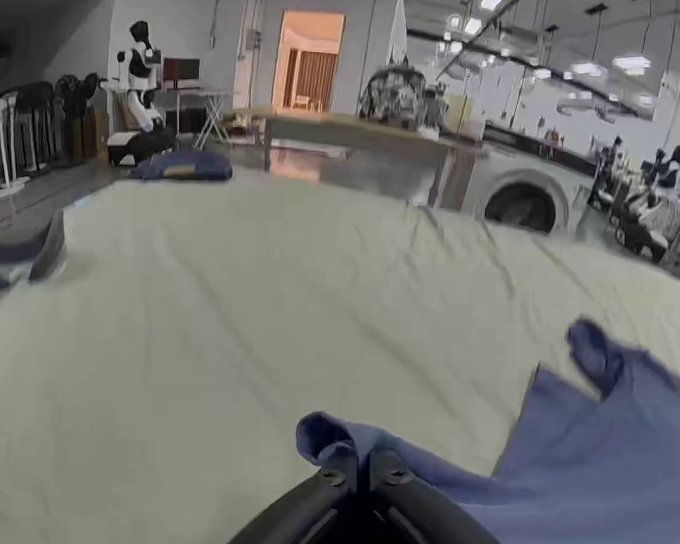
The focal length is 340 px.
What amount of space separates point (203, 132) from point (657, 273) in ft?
15.636

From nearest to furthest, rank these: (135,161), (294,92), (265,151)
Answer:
1. (265,151)
2. (135,161)
3. (294,92)

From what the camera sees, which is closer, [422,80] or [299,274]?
[299,274]

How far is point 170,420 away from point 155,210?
1.609ft

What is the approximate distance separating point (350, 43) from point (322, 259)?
6223 mm

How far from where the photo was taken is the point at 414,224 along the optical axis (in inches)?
29.32

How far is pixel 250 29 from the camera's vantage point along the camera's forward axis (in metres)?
4.909

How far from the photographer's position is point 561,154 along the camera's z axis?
1.216m

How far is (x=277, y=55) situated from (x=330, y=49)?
3.212 ft

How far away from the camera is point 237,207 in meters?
0.669

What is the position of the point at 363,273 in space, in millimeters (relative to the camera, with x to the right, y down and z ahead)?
(35, 2, 511)

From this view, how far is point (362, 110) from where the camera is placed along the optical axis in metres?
1.374

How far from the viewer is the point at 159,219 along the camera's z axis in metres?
0.576

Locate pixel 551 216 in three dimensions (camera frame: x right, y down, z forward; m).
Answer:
(0.976, -0.280, 1.373)

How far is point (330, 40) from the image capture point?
5.295 meters

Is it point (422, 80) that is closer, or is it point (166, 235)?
point (166, 235)

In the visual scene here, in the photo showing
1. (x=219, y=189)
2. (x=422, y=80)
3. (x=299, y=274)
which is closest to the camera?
(x=299, y=274)

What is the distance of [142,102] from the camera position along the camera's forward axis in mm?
2865

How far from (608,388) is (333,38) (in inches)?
260.45

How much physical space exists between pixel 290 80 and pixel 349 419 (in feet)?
22.126

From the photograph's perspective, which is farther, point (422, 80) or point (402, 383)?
point (422, 80)

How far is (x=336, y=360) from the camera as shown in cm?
34.4

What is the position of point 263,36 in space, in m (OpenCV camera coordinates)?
(-1.432, -4.380, 5.264)
